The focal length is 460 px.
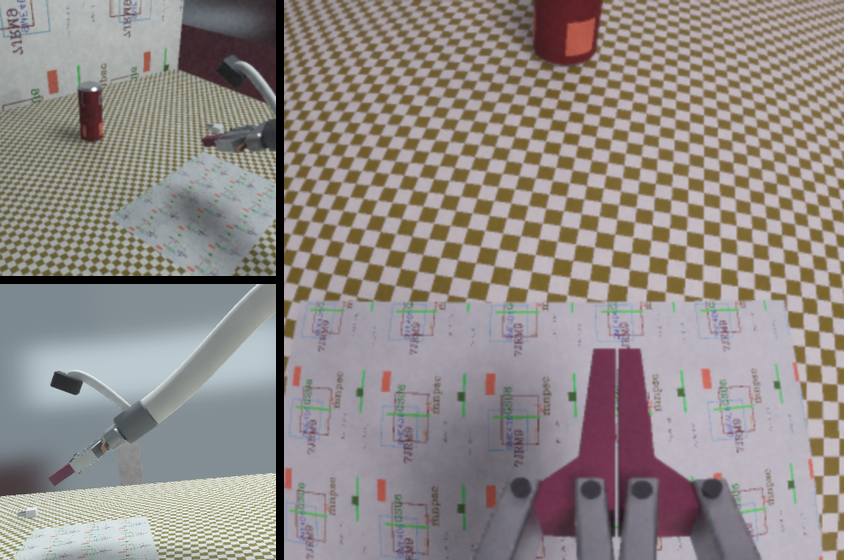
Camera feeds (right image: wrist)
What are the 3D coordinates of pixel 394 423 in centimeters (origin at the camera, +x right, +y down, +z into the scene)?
(-9.1, 7.4, 22.4)

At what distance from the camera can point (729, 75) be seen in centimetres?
35.4

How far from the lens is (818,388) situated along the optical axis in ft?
0.774

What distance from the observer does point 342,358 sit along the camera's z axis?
23.8 cm

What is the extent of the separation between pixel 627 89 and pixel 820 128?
0.550 ft

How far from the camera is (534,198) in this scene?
287 millimetres

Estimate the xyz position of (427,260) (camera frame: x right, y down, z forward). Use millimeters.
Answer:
(-81, -11, 266)

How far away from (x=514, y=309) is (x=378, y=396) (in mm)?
90

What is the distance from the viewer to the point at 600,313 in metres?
0.254

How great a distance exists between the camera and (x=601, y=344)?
246 mm

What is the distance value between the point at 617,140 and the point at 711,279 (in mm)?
119

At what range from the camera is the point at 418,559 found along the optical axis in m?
0.194

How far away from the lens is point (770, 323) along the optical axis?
0.832ft

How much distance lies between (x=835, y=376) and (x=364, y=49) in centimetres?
45.4

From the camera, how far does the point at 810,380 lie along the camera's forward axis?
0.781 ft

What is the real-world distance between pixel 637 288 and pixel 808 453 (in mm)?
138

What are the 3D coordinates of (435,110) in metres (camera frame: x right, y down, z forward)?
(-0.098, -0.124, 0.321)
